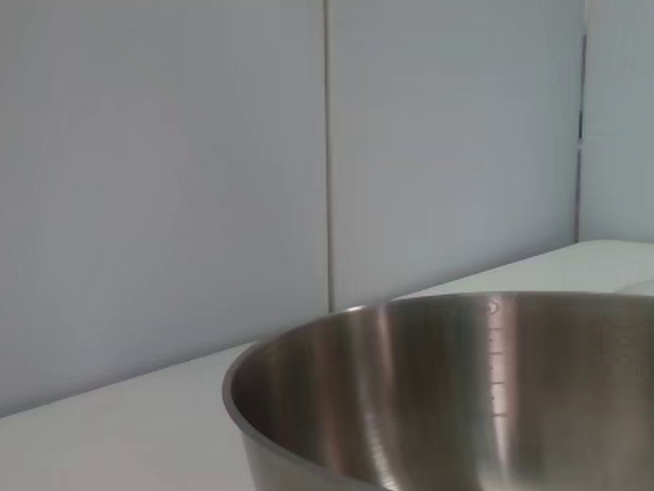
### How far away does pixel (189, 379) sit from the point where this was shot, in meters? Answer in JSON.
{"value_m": 0.594}

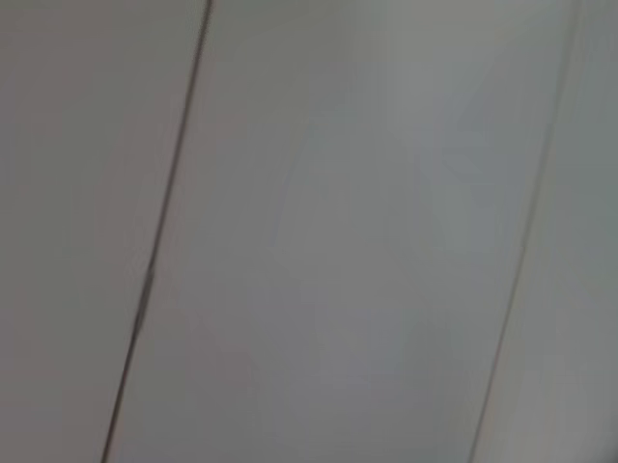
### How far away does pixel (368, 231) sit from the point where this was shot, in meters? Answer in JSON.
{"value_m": 0.496}

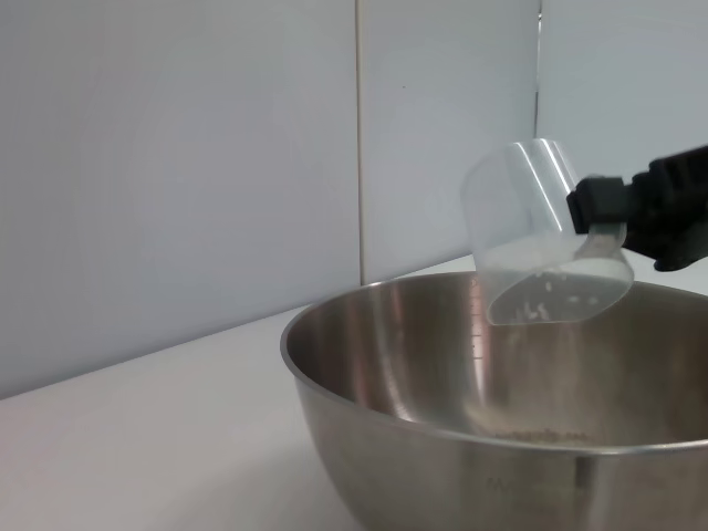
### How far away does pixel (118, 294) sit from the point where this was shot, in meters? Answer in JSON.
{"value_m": 0.520}

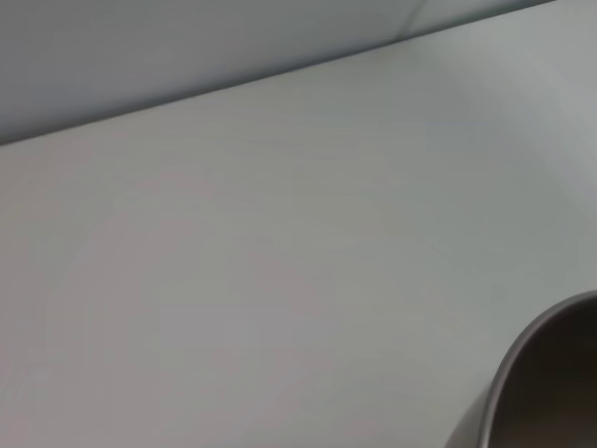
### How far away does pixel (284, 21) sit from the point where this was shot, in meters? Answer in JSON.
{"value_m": 0.407}

